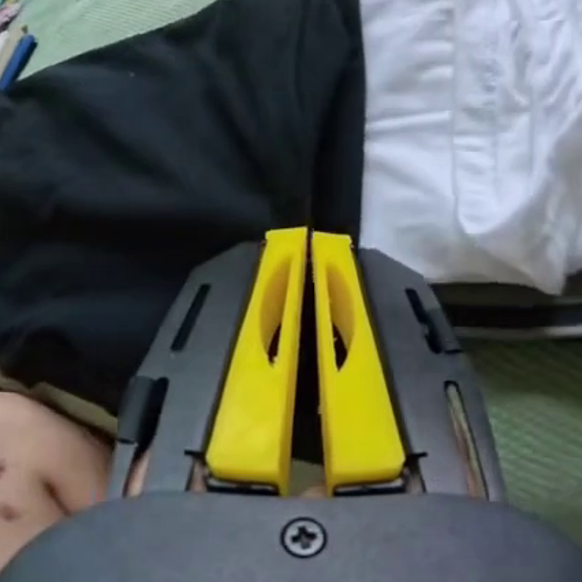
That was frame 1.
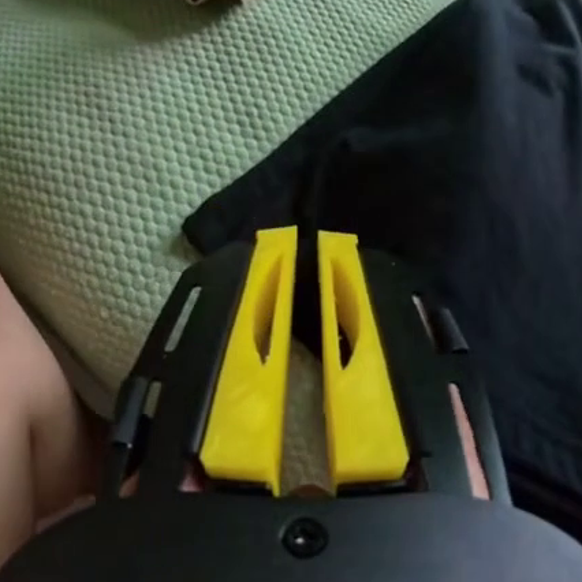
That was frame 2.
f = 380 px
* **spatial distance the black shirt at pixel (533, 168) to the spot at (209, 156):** 0.170 metres.
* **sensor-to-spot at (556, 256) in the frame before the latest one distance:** 0.126 metres.
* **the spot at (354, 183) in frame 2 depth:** 0.167 metres.
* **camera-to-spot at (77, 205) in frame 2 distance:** 0.164 metres.
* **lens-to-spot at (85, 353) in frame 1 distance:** 0.286 metres.
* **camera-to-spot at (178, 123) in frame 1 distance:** 0.297 metres.
